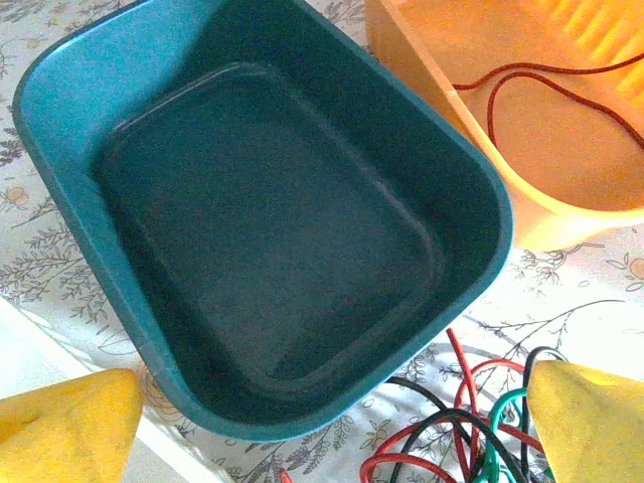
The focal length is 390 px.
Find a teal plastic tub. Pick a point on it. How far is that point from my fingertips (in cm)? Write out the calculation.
Where the fingertips would meet: at (332, 385), depth ≈ 9.4 cm
Teal plastic tub: at (283, 221), depth ≈ 23.5 cm
Forward = object depth - fingertip depth = 23.5 - 9.4 = 14.1 cm
Right of the fingertips ≈ -2.7 cm
Down from the fingertips ≈ -4.6 cm
Straight-line distance = √(forward² + right² + down²) = √(14.1² + (-2.7)² + (-4.6)²) = 15.1 cm
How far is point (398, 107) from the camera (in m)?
0.198
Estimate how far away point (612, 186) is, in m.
0.238
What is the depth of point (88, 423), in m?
0.076
